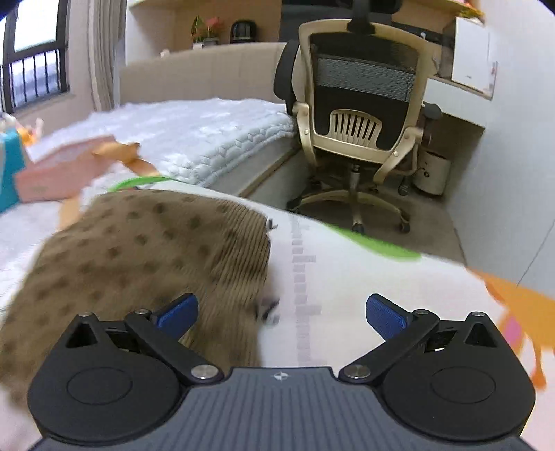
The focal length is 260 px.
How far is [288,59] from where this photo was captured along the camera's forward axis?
30.88 inches

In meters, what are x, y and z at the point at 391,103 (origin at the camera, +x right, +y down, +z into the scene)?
(0.384, -0.457, 0.760)

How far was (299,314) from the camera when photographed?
193 millimetres

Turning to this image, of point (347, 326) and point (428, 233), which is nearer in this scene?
point (347, 326)

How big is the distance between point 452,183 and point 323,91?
3.549 feet

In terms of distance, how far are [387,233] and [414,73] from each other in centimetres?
74.4

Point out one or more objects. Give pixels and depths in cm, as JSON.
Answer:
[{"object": "small bin", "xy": [430, 169], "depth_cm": 143.4}, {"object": "white mat", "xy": [347, 278], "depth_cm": 21.8}]

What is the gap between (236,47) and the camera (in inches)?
42.79

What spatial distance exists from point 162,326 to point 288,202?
1.12 m

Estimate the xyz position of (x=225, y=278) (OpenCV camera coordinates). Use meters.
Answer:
(-0.040, 0.031, 0.177)

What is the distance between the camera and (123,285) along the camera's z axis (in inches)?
5.80

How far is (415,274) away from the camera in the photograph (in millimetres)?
217

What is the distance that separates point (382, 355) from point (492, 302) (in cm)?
21.9

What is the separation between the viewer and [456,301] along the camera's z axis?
0.19 m

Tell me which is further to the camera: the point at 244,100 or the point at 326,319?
the point at 244,100

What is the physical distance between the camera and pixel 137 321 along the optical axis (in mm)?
75

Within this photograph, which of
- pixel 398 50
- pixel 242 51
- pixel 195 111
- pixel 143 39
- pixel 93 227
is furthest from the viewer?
pixel 143 39

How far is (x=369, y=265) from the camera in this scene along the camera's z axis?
22.8cm
